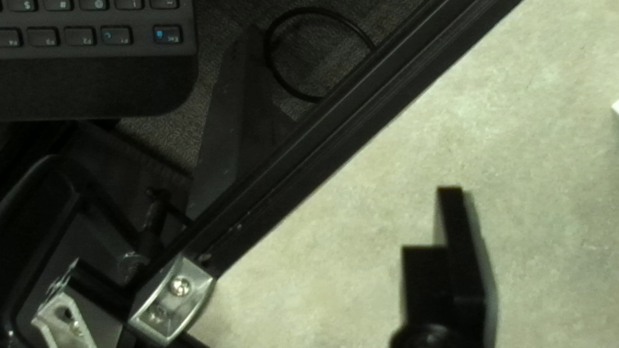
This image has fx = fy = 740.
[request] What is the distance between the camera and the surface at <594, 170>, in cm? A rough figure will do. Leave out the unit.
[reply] 29
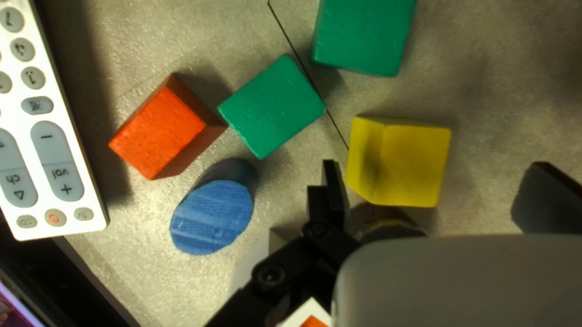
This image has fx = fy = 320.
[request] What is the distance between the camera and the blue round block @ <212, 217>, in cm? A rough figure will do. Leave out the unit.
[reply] 15
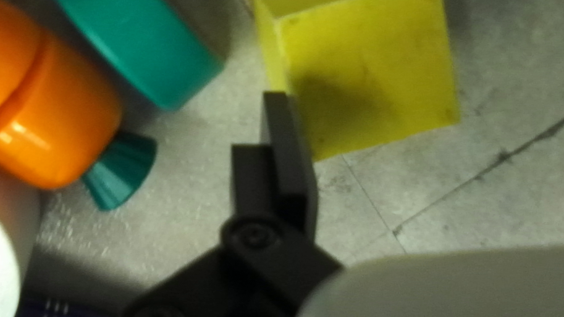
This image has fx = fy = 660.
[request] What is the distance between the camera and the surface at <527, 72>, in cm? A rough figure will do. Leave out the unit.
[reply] 20
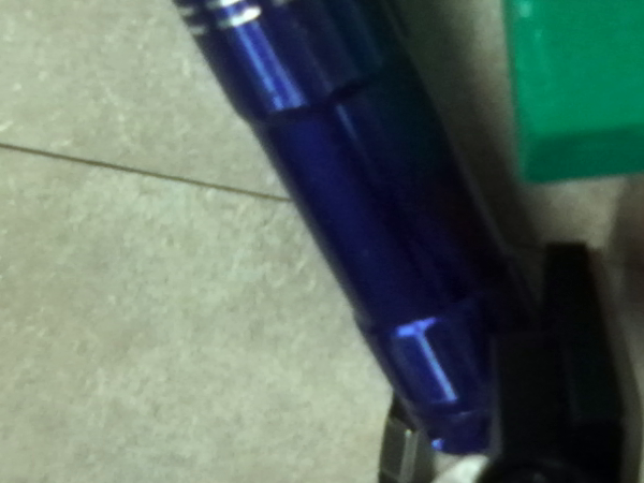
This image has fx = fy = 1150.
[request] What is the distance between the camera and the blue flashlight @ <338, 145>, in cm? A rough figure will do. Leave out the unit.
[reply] 14
